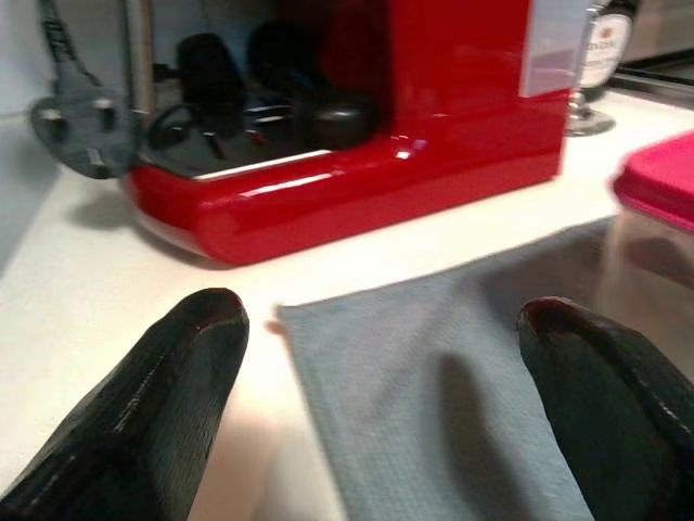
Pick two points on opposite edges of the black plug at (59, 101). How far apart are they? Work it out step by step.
Real size ≈ 3.5 cm
Edges: (30, 124), (94, 76)
Size in pixels = sqrt((94 - 30)^2 + (124 - 76)^2) = 80 px
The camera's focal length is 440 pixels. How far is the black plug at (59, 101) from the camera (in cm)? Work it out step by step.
Distance = focal length * real size / size in pixels = 440 * 3.5 / 80 = 19.2 cm
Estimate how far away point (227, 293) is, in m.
0.095
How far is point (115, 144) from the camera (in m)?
0.198
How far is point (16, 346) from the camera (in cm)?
17.4
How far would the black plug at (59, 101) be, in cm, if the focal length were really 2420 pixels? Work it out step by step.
Distance = focal length * real size / size in pixels = 2420 * 3.5 / 80 = 105.9 cm
